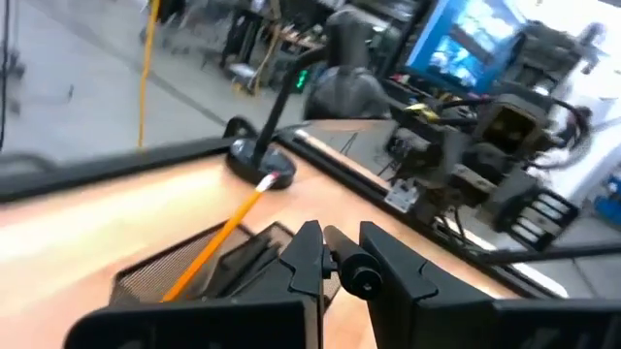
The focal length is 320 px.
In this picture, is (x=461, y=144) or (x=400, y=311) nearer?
(x=400, y=311)

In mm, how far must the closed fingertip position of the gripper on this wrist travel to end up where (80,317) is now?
241

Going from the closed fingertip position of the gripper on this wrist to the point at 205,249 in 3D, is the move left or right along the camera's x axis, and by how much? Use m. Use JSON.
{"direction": "left", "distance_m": 0.091}

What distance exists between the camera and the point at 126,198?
36.2cm

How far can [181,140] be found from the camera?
7.402 feet

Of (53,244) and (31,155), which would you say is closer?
(53,244)

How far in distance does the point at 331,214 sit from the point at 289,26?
4.146m

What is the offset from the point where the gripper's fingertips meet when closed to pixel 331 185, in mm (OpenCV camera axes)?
(27, -3, 533)

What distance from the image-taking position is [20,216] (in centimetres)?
28.3

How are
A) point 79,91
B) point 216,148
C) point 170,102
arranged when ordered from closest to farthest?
point 216,148
point 79,91
point 170,102

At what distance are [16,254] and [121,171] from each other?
0.490 ft

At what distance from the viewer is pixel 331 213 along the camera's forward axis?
0.544 m

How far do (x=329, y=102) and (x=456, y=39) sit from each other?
98.7 centimetres

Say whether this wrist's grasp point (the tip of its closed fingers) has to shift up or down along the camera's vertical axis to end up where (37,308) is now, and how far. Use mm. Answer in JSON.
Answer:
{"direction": "down", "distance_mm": 77}

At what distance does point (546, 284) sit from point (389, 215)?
349 mm

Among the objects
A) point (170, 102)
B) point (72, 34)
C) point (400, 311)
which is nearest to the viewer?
point (400, 311)

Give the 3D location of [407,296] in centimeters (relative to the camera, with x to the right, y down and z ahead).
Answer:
(1.9, 2.4, 6.3)

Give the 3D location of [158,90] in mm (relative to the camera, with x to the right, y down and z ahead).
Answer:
(-1388, -782, 2808)

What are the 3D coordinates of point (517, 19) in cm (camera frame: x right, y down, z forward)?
(83.4, -64.3, 126.6)

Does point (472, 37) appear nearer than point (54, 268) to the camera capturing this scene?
No

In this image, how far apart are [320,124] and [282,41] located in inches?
162.60

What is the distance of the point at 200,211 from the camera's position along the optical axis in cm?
39.9

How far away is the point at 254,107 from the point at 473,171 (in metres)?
3.442

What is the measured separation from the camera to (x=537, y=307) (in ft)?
0.112

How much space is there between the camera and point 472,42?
47.74 inches

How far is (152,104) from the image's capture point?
2.536 m

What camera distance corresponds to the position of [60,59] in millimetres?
2473
